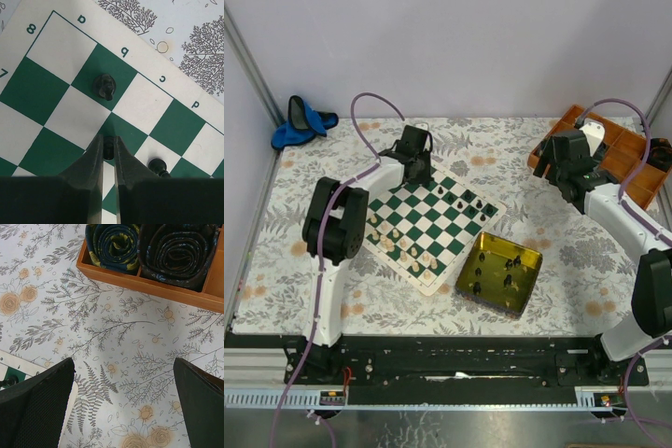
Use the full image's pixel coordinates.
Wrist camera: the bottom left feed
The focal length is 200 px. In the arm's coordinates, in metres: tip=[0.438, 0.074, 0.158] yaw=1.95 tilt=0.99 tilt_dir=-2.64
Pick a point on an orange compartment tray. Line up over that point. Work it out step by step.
Orange compartment tray: at (205, 299)
Where the gripper would land: (144, 360)
Offset right in the image ≈ 0.079 m
Offset up in the image ≈ 0.074 m
Image right, in the arm's axes = (cos(yaw), sin(yaw)) = (cos(1.95), sin(1.95)) = (-0.370, 0.929)
Image up, in the arm's axes = (-sin(yaw), cos(yaw)) = (-0.929, -0.370)
Move = offset right × image right + offset up × image up = 0.079 × (-0.370, 0.929) + 0.074 × (-0.929, -0.370) = (-0.098, 0.046) m
New position = tip + move = (0.438, 0.074) + (-0.098, 0.046) = (0.340, 0.120) m
Length of the move = √((-0.098)² + 0.046²) = 0.108 m
Lined up already (within 0.02 m)? 0.108 ≥ 0.02, so no
